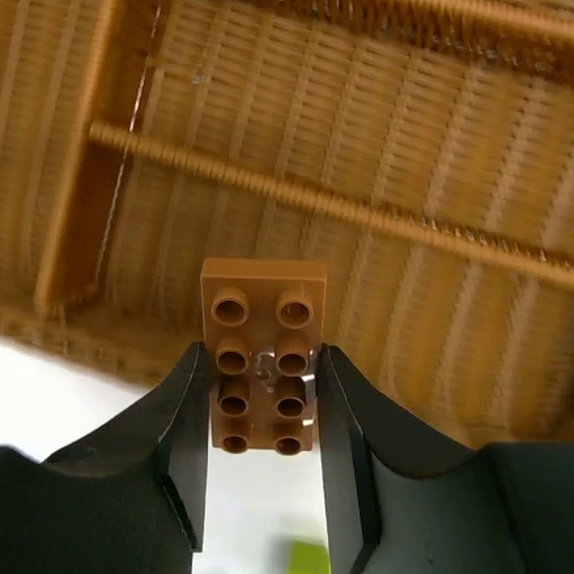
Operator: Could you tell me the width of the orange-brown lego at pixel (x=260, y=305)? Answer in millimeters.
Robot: 27
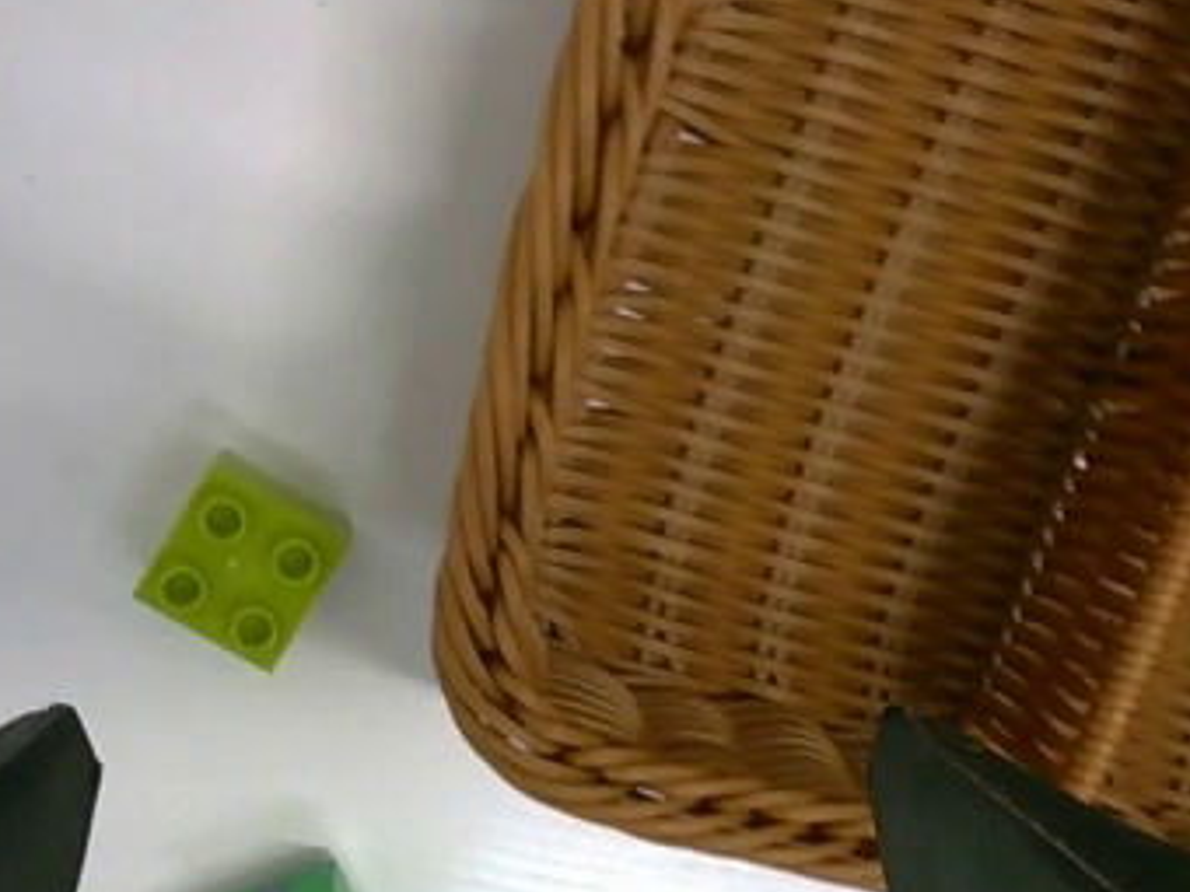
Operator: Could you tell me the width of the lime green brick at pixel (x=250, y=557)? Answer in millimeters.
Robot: 30
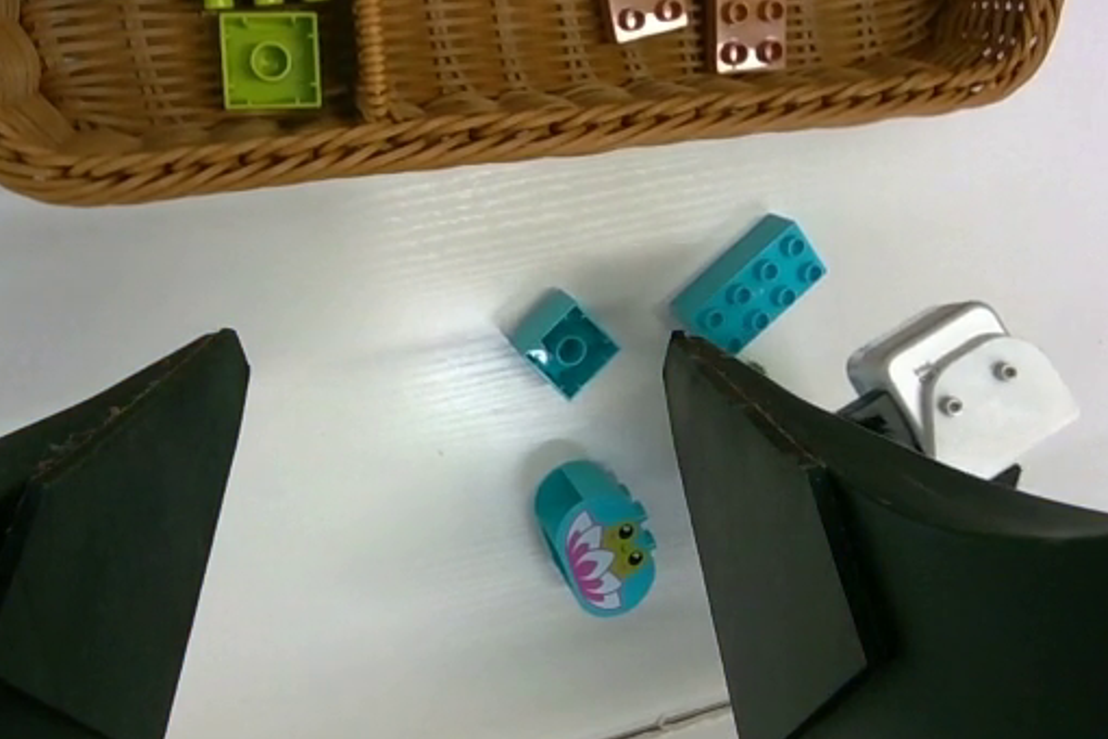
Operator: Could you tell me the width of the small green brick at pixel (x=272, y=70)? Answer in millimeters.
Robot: 32
